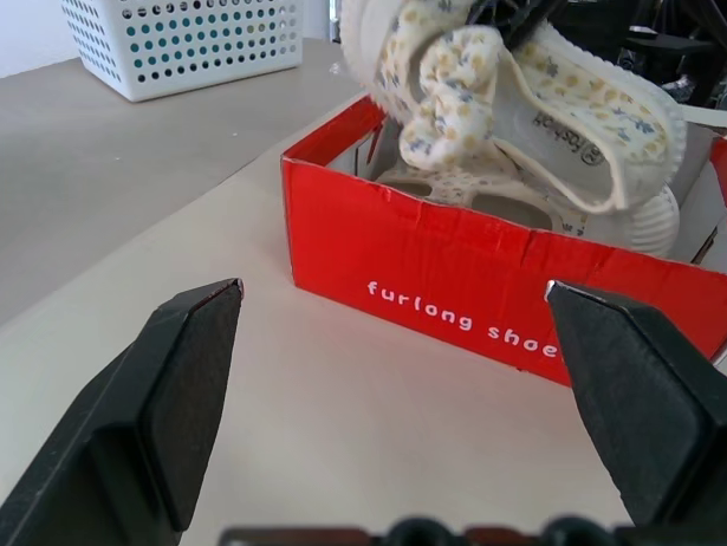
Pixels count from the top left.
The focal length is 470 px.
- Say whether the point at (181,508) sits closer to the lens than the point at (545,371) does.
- yep
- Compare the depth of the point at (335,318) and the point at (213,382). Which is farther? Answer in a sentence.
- Comparing how far the point at (335,318) and the point at (213,382) are from the camera, the farther is the point at (335,318).
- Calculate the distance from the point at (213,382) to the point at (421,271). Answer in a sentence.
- The point at (421,271) lies at a distance from the point at (213,382) of about 5.8 inches.
